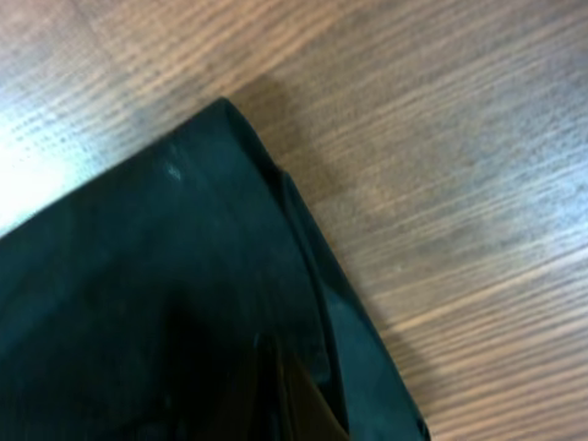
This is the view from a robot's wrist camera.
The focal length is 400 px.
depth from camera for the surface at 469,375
Somewhere near 192 millimetres.

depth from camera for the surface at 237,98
Somewhere near 142 millimetres.

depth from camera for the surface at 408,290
Somewhere near 174 millimetres.

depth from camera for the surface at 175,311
Somewhere near 176 millimetres.

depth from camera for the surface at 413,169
Somewhere near 153 millimetres.

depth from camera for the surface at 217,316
Somewhere near 176 millimetres.

